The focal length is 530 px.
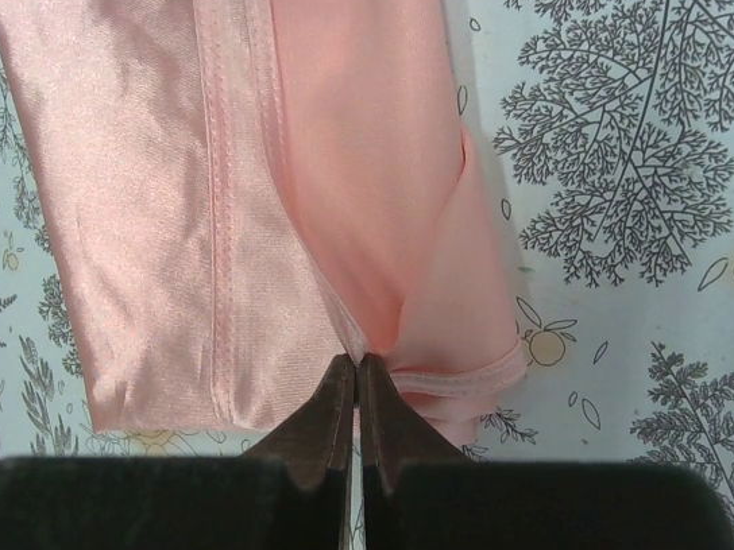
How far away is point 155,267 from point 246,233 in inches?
1.76

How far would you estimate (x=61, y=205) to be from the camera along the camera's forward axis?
216 millimetres

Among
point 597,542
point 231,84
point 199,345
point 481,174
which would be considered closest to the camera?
point 597,542

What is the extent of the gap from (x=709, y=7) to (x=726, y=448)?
108 mm

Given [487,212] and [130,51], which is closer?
[487,212]

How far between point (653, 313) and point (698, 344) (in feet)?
0.043

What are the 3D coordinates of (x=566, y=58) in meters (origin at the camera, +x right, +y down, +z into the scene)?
(0.051, -0.056, 0.139)

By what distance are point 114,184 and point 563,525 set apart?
0.692ft

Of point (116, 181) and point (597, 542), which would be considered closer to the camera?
point (597, 542)

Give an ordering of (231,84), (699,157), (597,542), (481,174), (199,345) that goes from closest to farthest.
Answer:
(597,542) < (699,157) < (481,174) < (231,84) < (199,345)

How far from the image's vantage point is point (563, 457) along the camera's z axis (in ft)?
0.498

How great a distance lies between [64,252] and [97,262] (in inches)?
0.76

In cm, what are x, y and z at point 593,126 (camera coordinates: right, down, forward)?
(5.8, -3.8, 13.8)

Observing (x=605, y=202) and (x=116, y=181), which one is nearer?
(x=605, y=202)

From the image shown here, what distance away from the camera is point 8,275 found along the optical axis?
0.794ft

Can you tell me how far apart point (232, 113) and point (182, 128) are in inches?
0.90

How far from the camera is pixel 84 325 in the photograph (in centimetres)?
22.0

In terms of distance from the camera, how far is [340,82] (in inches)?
6.29

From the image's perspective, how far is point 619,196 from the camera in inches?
5.41

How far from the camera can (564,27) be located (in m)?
0.138

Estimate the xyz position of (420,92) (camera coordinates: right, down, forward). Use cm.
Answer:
(1.5, -5.1, 15.1)

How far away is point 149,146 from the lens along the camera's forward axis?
0.195 metres

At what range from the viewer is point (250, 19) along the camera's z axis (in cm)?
16.9
